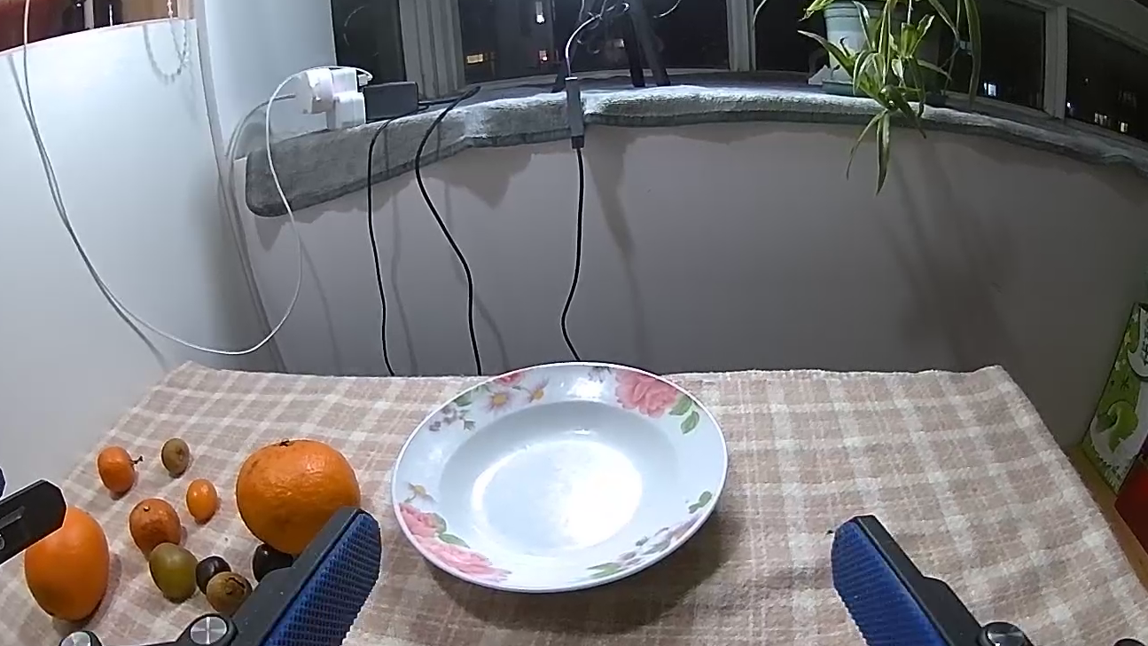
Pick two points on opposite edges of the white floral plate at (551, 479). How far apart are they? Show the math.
True span ≈ 17.3 cm
Opposite edges: (396, 514), (724, 440)
Span in the image = √((724 − 396)² + (514 − 440)²) = 336 px
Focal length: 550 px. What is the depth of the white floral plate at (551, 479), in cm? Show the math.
Depth = focal length × true span ÷ span in the image = 550 × 17.3 ÷ 336 = 28.3 cm
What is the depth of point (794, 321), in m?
0.556
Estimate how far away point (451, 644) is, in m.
0.217
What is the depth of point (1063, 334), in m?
0.511
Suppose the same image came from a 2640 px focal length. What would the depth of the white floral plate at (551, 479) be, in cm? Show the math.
Depth = focal length × true span ÷ span in the image = 2640 × 17.3 ÷ 336 = 135.9 cm
